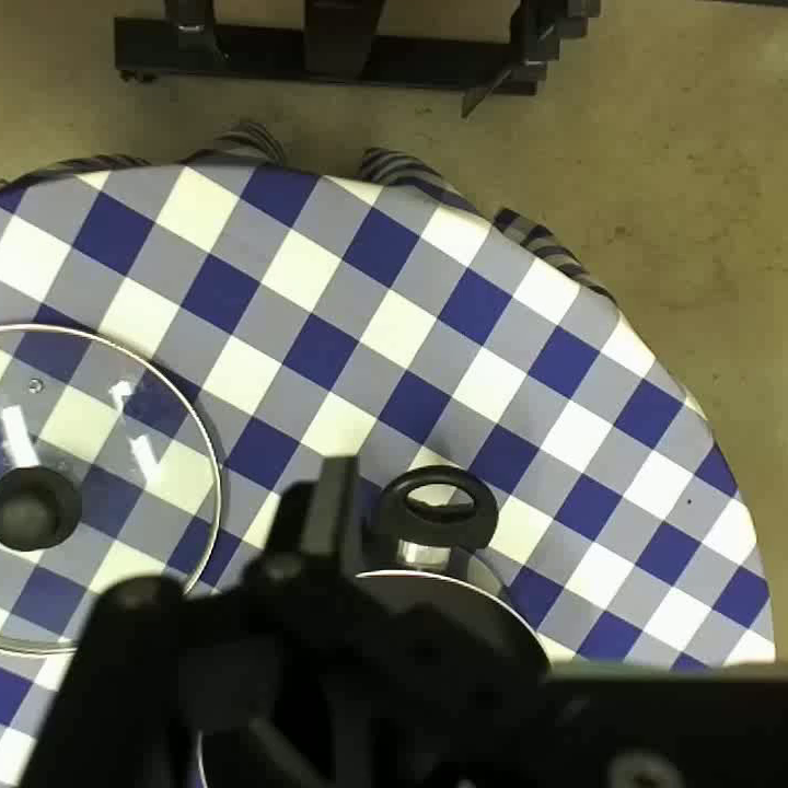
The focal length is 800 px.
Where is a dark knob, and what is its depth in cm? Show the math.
Location: (36, 505)
Endpoints: (34, 467), (34, 549)
Span in pixels = 549 - 467 = 82 px
Actual span ≈ 5.4 cm
Depth = focal length · actual span / span in pixels = 800 · 5.4 / 82 = 52.7 cm
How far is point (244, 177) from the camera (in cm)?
54.4
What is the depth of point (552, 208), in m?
1.349
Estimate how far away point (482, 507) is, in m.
0.498
